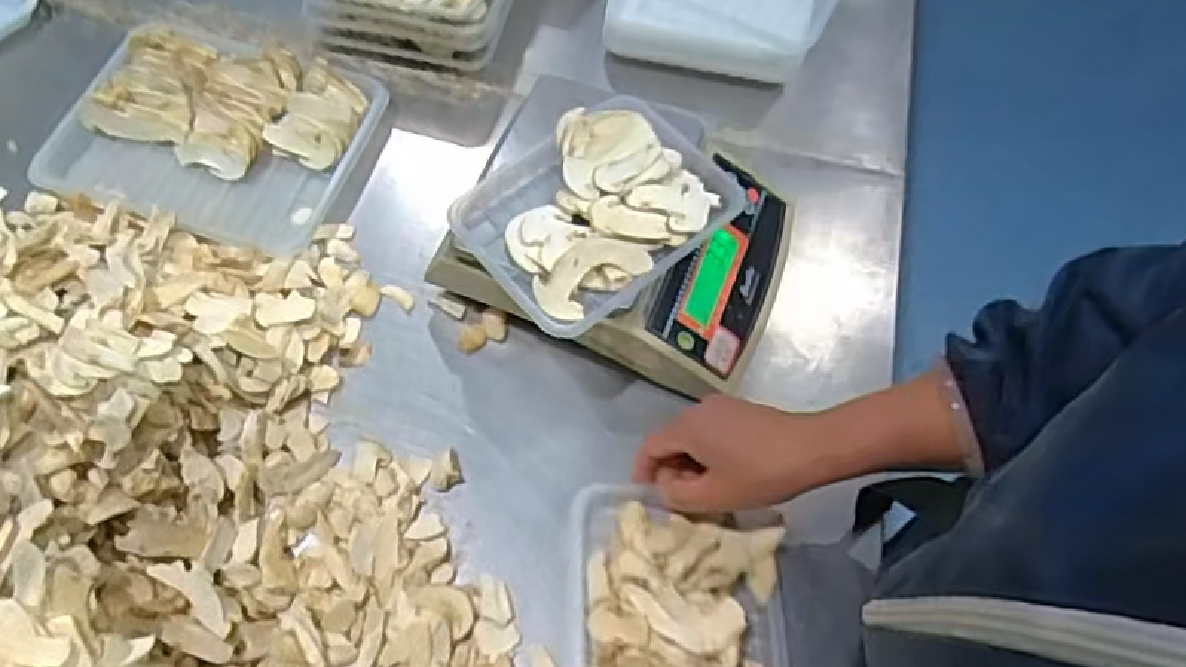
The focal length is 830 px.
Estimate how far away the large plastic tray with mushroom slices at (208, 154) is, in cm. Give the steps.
Edges: (79, 98), (351, 177)
Real size ≈ 25.4 cm
Size in pixels = √((351 - 79)² + (177 - 98)²) = 283 px
Depth = focal length × real size / size in pixels = 830 × 25.4 / 283 = 74.5 cm
